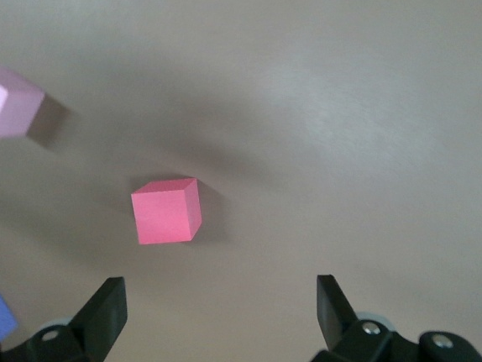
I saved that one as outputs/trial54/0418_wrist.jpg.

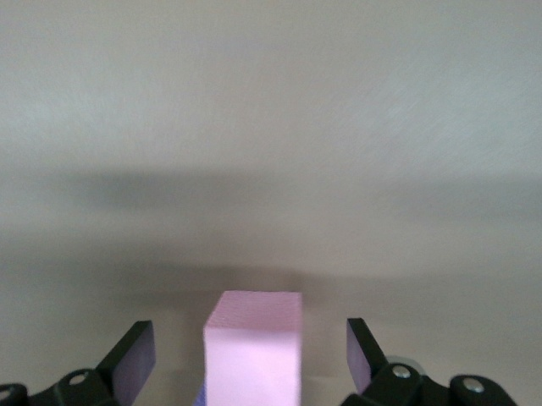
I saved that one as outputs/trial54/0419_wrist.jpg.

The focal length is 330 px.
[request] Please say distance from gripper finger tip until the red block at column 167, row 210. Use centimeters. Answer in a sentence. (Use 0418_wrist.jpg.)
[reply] The red block at column 167, row 210 is located 19.6 centimeters from the end effector's fingertips.
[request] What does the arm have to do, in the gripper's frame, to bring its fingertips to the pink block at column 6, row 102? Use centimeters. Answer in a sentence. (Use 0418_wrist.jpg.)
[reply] The end effector reaches the pink block at column 6, row 102 with its fingertips after moving 24.6 centimeters left, 10.2 centimeters up and 20.2 centimeters forward.
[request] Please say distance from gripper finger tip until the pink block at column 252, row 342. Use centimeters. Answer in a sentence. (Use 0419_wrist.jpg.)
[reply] The separation between the fingertips and the pink block at column 252, row 342 measures 2.4 centimeters.
